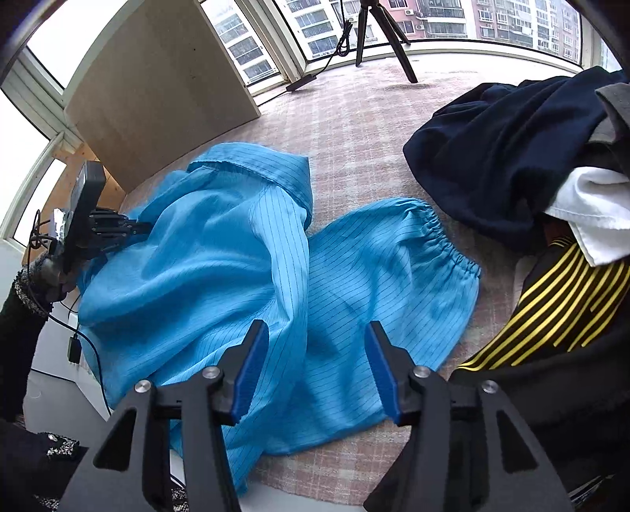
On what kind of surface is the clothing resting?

A checked, pinkish-beige cloth surface

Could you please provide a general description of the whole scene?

A bright blue striped garment is spread across a checked cloth, with a pile of dark, white and yellow-striped clothing to its right. Two gripper fingers with blue pads reach in from the bottom, and another black gripping device is at the left. Windows, a black tripod and buildings outside are visible in the background.

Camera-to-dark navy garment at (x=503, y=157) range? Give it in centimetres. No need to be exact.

I'd estimate 14 centimetres.

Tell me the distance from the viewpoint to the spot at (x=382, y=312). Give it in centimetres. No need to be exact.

It's about 17 centimetres away.

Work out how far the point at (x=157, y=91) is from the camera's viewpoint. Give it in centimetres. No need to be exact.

The depth is 35 centimetres.

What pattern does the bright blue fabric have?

The bright blue fabric has thin, dark stripes.

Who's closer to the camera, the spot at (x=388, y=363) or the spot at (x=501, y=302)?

The spot at (x=388, y=363).

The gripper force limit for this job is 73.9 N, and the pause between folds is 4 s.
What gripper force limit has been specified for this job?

The specified gripper force limit is 73.9 N.

